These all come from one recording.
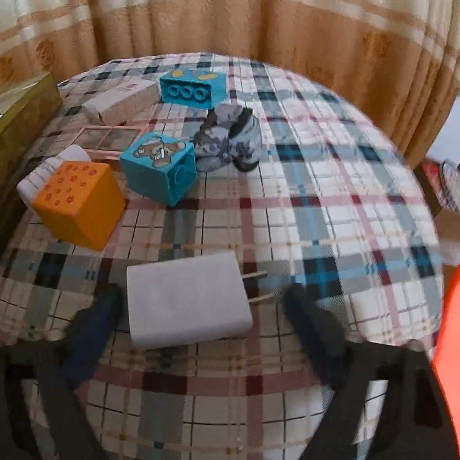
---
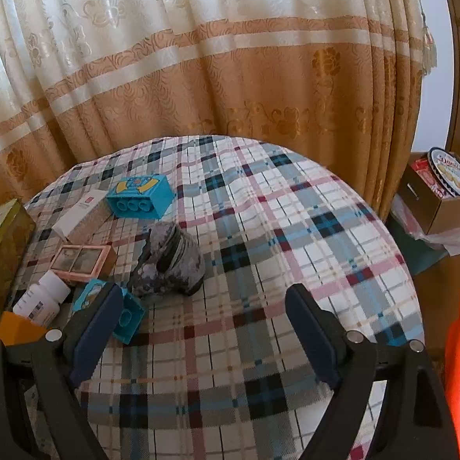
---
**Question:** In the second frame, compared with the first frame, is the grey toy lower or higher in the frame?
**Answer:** lower

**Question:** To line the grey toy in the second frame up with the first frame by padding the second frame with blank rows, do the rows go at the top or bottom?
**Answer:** bottom

